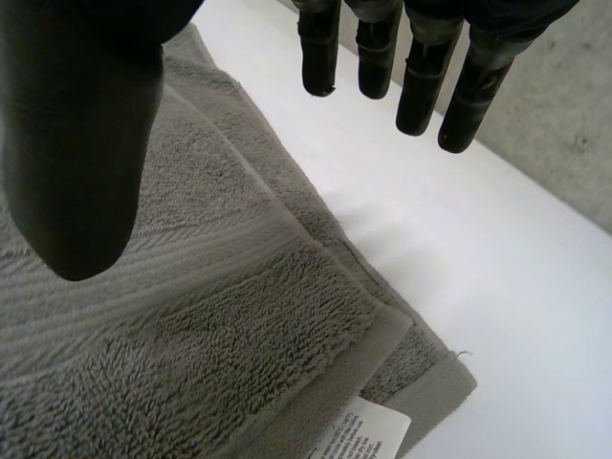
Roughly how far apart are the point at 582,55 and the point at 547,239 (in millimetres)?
256

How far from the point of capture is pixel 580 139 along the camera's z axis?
497 mm

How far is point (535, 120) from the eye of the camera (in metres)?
0.528

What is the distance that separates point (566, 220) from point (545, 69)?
0.684ft

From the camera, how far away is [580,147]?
19.67 inches

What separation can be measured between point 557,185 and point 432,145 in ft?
0.671

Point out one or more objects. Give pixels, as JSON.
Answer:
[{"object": "white label", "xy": [368, 435]}]

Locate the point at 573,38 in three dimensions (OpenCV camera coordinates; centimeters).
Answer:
(34.7, -24.1, 47.9)

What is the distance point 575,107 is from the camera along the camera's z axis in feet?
1.621

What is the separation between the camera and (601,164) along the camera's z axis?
48.9 centimetres

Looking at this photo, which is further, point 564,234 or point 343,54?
point 343,54

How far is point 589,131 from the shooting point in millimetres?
489

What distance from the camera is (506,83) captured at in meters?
0.542

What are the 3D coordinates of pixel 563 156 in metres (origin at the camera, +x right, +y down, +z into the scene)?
(0.360, -0.097, 0.515)

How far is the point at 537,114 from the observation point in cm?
52.4

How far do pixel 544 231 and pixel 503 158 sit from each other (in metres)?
0.184
